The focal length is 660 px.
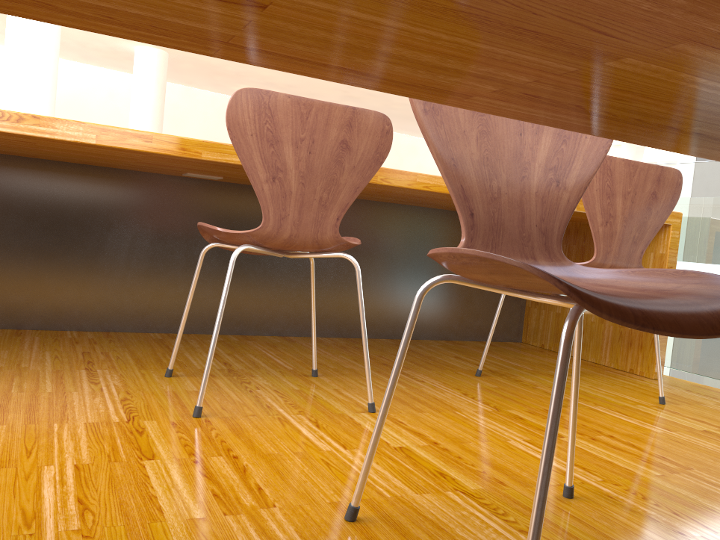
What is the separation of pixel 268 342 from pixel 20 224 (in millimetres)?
898

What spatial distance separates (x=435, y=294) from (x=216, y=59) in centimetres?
707

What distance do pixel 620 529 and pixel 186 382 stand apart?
1065mm

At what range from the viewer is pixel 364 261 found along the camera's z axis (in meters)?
2.66

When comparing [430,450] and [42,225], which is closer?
[430,450]

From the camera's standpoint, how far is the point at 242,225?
2427 mm

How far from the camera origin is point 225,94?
34.9ft

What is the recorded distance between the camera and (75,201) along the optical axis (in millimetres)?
2178

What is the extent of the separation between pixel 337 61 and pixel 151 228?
184 centimetres

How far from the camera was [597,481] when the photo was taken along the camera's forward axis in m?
1.23

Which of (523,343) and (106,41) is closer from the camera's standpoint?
(523,343)

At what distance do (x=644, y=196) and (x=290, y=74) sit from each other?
7905mm

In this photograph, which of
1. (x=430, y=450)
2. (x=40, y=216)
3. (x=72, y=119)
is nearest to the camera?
(x=430, y=450)

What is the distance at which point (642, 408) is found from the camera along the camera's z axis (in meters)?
1.88

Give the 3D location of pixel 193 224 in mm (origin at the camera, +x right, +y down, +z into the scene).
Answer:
(-591, -162, 2351)

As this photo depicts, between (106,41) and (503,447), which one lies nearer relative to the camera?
(503,447)

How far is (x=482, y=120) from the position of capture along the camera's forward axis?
0.97m

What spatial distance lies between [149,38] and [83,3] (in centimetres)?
8

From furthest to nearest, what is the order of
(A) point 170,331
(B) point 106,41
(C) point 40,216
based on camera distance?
(B) point 106,41 → (A) point 170,331 → (C) point 40,216

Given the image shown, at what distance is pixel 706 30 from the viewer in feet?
1.39

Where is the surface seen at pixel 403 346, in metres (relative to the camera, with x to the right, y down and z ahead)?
(0.06, 0.11, 0.93)

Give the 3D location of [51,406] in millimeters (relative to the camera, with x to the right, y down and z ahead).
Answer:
(-629, 279, 1348)

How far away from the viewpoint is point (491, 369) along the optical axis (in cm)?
227
